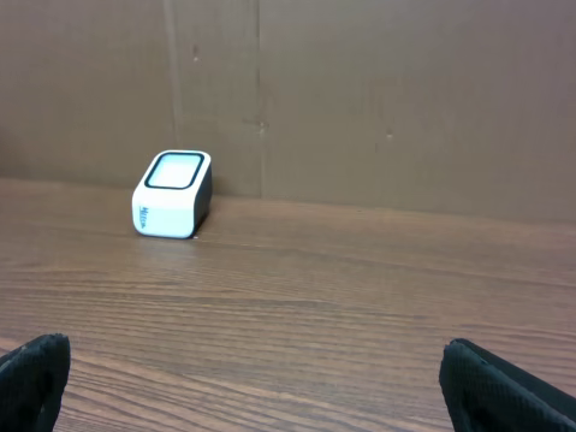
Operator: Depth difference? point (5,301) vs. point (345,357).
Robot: By about 0.051 m.
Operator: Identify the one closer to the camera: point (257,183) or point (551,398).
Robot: Point (551,398) sits closer.
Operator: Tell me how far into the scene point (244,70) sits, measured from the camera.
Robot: The camera is 0.574 m from point (244,70).
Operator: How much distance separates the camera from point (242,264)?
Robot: Approximately 0.469 m.
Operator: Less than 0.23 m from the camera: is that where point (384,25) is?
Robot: No
